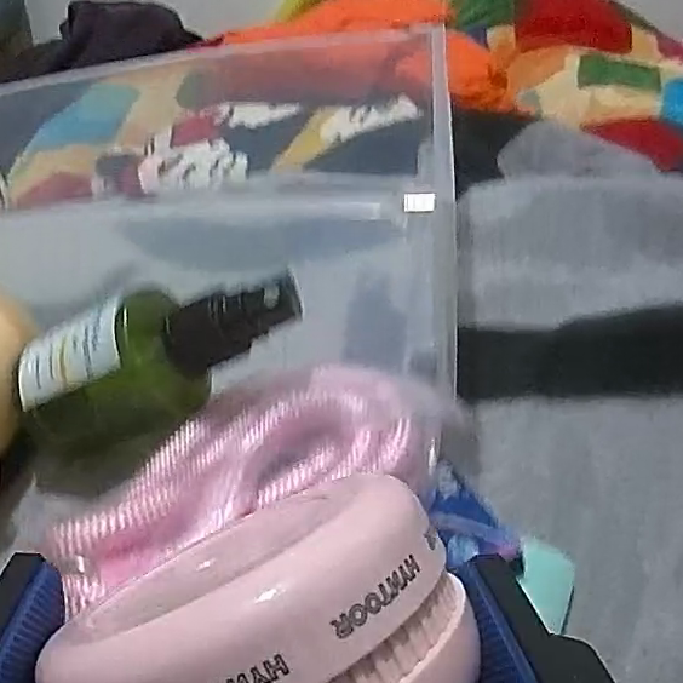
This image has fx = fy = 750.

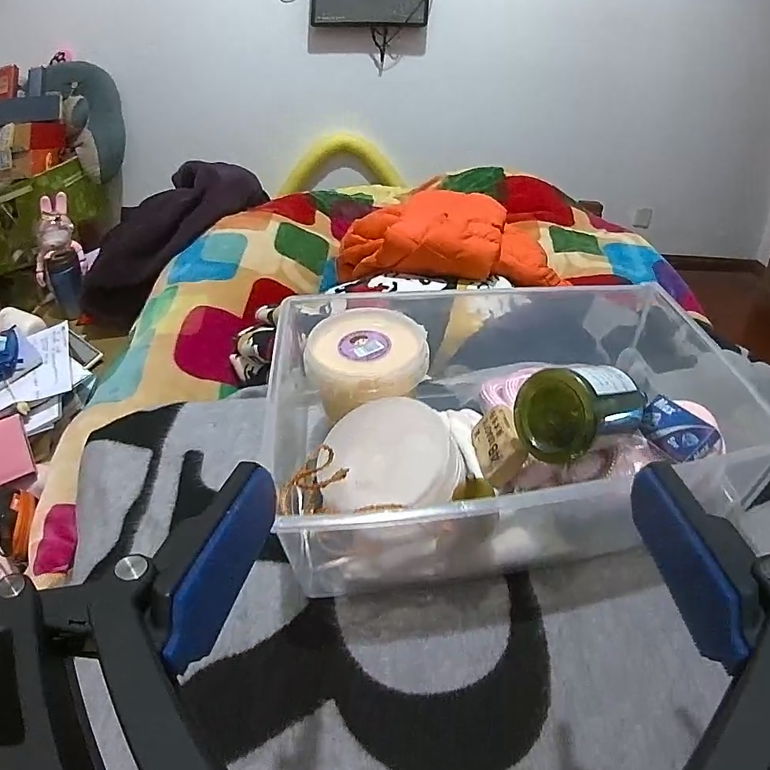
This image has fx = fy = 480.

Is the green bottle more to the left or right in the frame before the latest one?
Left
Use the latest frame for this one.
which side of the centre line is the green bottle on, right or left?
Right
